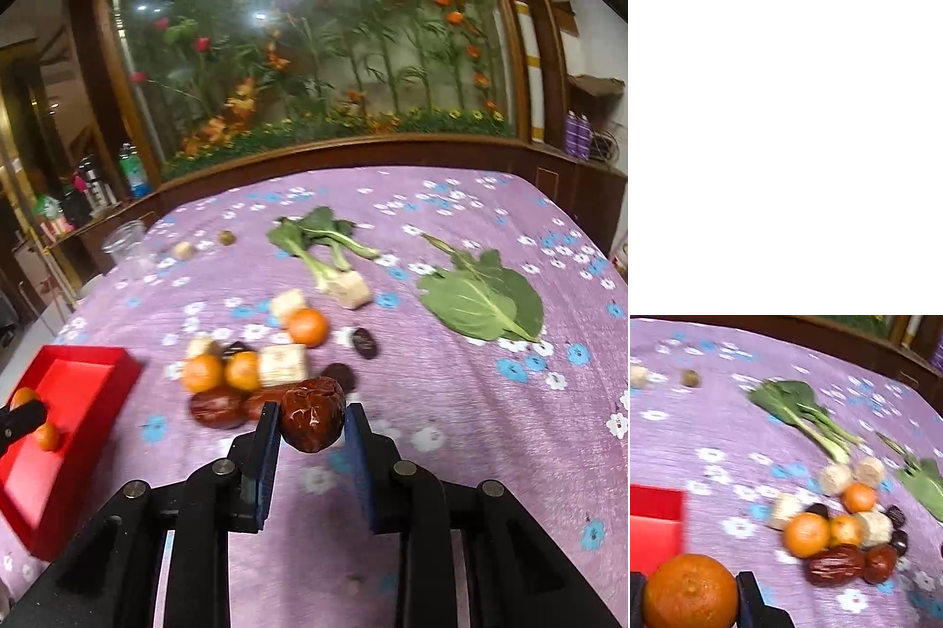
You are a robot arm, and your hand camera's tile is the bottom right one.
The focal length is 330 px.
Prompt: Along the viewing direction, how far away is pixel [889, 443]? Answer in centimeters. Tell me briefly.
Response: Around 50.4cm.

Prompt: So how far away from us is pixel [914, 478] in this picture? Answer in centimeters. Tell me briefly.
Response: Looks like 43.1cm.

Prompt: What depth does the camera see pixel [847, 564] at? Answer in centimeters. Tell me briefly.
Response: Close to 24.4cm.

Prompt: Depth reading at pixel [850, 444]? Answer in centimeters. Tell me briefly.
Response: Estimated at 44.1cm.

